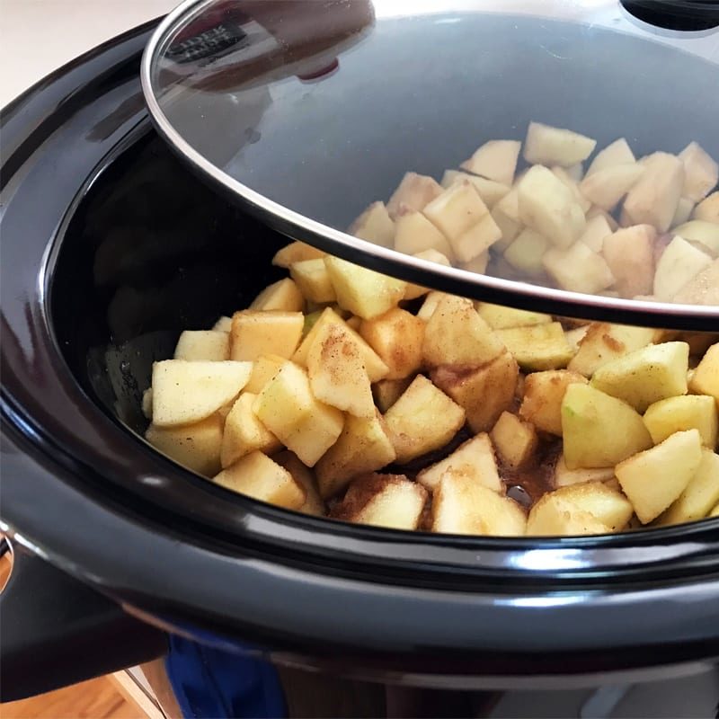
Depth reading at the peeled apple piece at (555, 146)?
About 44.0 cm

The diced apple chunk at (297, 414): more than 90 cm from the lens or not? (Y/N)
N

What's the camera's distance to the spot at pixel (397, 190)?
About 44.6 cm

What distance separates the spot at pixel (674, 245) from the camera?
About 40.5 cm

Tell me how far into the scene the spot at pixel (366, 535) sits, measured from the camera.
About 35.1 cm

